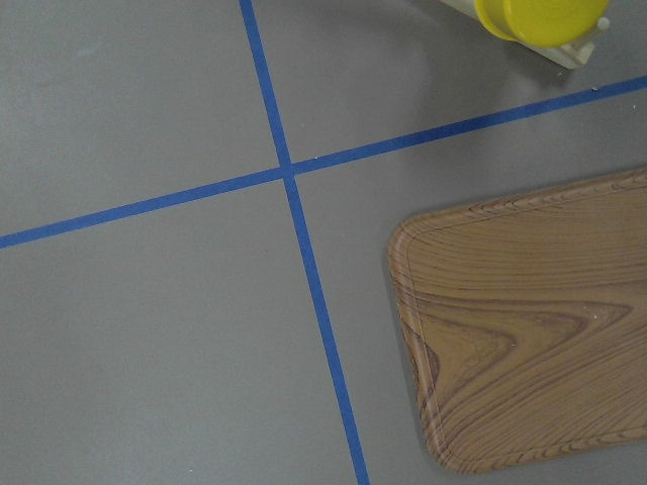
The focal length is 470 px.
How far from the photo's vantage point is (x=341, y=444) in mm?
404

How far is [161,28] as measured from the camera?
401mm

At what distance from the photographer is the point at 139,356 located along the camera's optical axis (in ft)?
1.340

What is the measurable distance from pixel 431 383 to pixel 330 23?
0.313 metres

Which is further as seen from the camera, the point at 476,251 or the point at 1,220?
the point at 1,220

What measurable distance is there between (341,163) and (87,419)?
315 millimetres

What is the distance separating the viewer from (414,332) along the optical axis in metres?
0.387

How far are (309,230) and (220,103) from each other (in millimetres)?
133

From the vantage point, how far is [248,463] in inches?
16.05

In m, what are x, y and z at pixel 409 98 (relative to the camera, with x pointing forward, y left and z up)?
(0.395, -0.073, 0.123)

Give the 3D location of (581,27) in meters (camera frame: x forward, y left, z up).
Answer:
(0.299, -0.165, 0.139)

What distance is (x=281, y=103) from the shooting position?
1.309ft

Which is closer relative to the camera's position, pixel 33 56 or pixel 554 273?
pixel 554 273

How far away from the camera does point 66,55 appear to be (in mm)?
404

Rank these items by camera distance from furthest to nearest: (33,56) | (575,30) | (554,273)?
(33,56), (554,273), (575,30)

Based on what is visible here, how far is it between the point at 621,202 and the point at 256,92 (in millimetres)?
313

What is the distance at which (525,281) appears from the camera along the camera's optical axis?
381mm

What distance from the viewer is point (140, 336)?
40.8 cm

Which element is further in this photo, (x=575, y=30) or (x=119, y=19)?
(x=119, y=19)

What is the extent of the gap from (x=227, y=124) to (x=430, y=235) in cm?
19.5

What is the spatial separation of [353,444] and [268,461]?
75mm

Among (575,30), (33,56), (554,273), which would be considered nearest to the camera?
(575,30)

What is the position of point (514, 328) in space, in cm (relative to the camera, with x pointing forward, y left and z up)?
(38.2, -15.5, -6.9)
